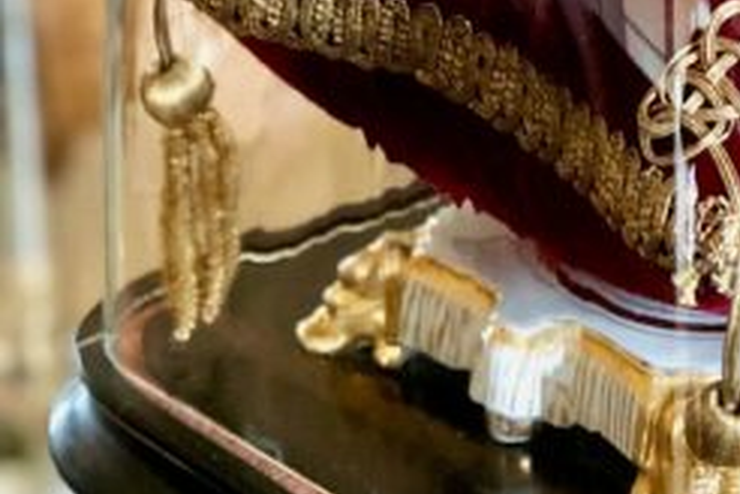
What's the depth to the gold metallic tassel located at (194, 194) (metres)? Reply in plain English.
Maybe 0.836 metres.
i need the depth for the surface at (191, 456)
Report lengths in metres. Reply in plain English.
0.815 metres, roughly.
How far off is the surface at (185, 176) from whoever took this picture (metres)? Reply in plain English.
Somewhere near 0.835 metres.
what depth is the surface at (518, 22) at
Report lengths in metres. Reply in plain English.
Estimated at 0.776 metres.
What distance is the surface at (290, 125) from the camera at (metres)? Reply in plain English.
The surface at (290, 125) sits about 0.865 metres away.
